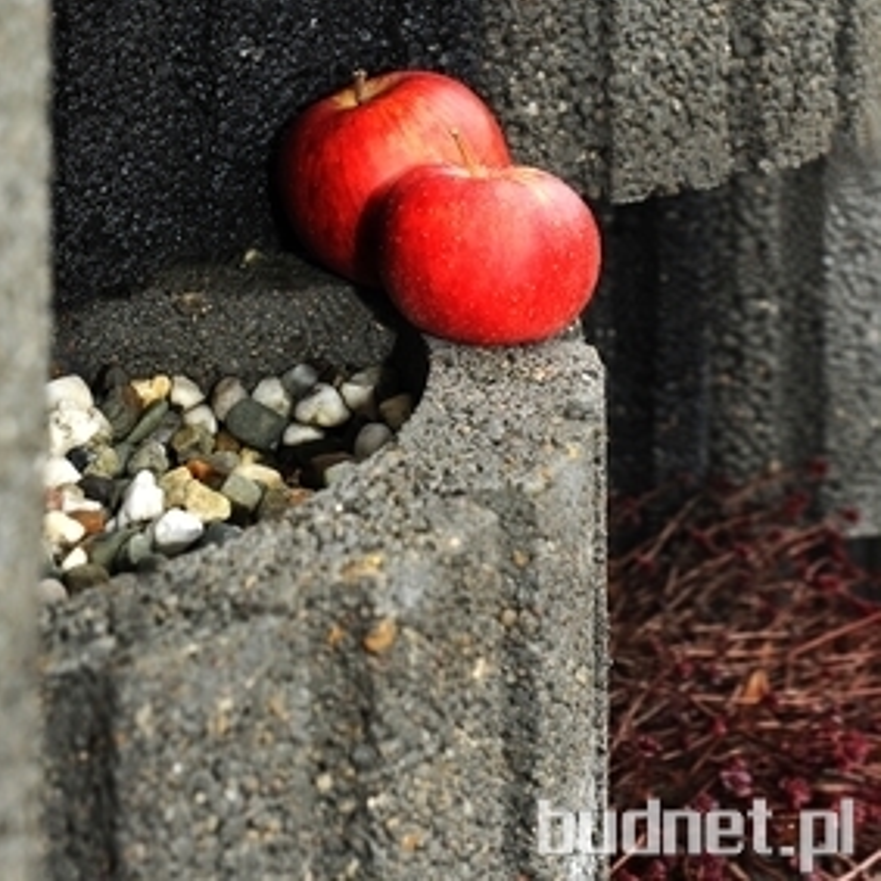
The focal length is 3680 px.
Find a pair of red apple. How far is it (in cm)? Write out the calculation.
Position in the image: (437, 210)
Opposite edges: (300, 116), (583, 306)
Size in the image = √((583 − 300)² + (306 − 116)²) = 341 px
True size ≈ 10.7 cm
Distance = focal length × true size ÷ size in the image = 3680 × 10.7 ÷ 341 = 115.5 cm
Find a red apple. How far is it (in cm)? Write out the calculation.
Position in the image: (375, 157)
Opposite edges: (291, 219), (468, 88)
Size in the image = √((468 − 291)² + (219 − 88)²) = 220 px
True size ≈ 7.2 cm
Distance = focal length × true size ÷ size in the image = 3680 × 7.2 ÷ 220 = 120.4 cm
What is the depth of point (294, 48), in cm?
127.2
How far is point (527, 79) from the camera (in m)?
1.26
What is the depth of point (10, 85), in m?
0.81
